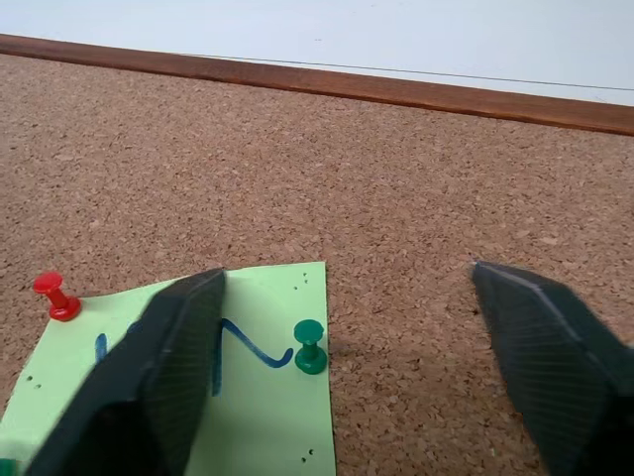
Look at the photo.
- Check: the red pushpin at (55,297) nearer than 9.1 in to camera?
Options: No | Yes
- Yes
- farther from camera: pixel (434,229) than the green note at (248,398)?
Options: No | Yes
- Yes
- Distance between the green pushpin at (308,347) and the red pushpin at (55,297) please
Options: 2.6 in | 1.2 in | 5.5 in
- 2.6 in
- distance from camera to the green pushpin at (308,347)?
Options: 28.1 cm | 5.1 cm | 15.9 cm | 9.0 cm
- 9.0 cm
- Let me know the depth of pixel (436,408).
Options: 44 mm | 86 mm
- 86 mm
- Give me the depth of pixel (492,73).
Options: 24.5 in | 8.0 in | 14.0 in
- 8.0 in
